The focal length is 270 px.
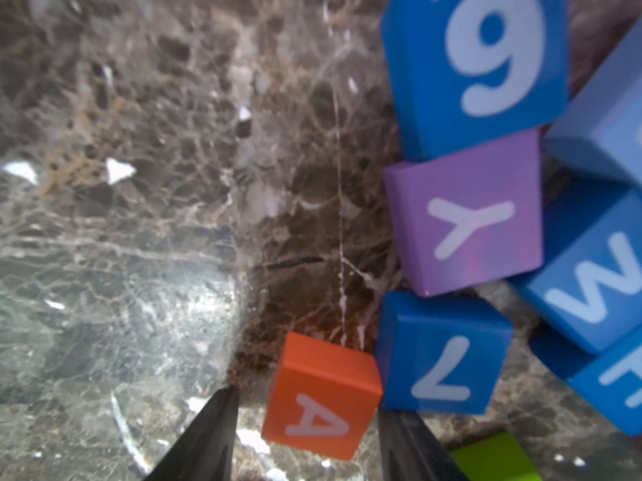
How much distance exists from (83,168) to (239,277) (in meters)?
0.052

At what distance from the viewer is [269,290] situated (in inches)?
3.33

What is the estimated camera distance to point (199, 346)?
0.090 meters

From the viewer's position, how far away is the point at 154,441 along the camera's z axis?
0.103 metres

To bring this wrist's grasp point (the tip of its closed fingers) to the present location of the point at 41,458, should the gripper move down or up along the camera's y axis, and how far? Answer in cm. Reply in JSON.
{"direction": "down", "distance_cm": 3.3}

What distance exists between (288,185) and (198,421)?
0.066m

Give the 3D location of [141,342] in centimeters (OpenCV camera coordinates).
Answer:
(-6.2, 3.3, 8.9)

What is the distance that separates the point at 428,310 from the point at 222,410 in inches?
2.59

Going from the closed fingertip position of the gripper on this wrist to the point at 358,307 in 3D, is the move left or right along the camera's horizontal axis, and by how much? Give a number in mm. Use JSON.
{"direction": "right", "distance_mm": 17}

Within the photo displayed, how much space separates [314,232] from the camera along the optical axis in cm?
7.9

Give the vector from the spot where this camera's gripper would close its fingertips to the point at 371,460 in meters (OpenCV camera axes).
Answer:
(0.025, 0.029, 0.012)

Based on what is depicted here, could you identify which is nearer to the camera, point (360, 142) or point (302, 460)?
point (360, 142)

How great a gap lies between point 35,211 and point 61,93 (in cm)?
3.4

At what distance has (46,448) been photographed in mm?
103

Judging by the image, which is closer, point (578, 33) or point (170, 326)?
point (578, 33)

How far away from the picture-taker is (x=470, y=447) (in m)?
0.102

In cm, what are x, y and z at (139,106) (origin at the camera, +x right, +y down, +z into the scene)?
(-4.8, -3.3, 6.9)

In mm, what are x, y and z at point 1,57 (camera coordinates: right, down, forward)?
(-81, -43, 65)

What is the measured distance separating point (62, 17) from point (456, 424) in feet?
0.539

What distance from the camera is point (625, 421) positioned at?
8.1 centimetres

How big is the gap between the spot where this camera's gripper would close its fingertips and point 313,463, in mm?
34

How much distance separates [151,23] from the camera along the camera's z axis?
0.209ft

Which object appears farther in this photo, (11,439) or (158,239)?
(11,439)

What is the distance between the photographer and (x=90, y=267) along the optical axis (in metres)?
0.081

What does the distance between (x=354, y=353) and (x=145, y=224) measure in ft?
0.245
